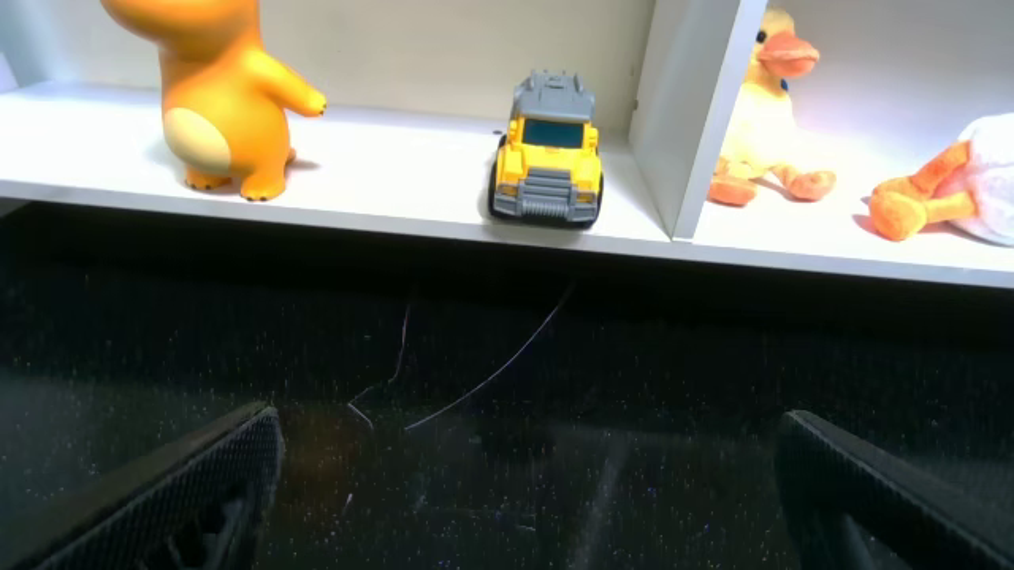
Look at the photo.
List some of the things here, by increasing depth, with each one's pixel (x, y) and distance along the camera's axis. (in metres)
orange dinosaur figurine: [227, 100]; 0.268 m
yellow toy truck: [547, 168]; 0.274 m
white plush toy: [968, 186]; 0.303 m
yellow plush duck: [759, 140]; 0.334 m

